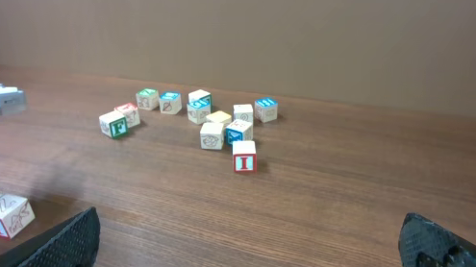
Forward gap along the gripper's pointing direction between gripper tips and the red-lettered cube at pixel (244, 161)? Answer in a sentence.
For the fingertips to be even with the red-lettered cube at pixel (244, 161), the arm must advance 27.1 centimeters.
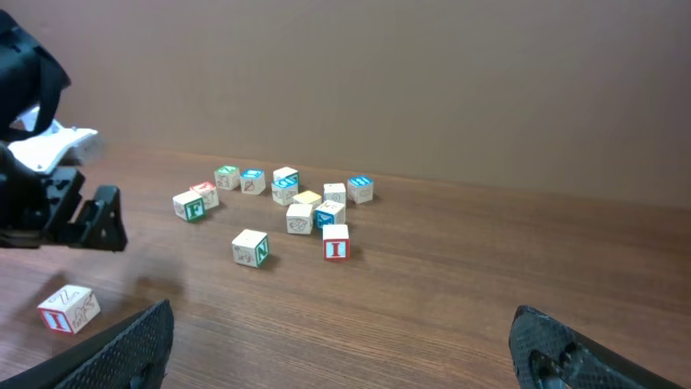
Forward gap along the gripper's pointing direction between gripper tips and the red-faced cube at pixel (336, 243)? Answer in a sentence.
For the fingertips to be even with the red-faced cube at pixel (336, 243), the arm must advance 27.1 centimeters.
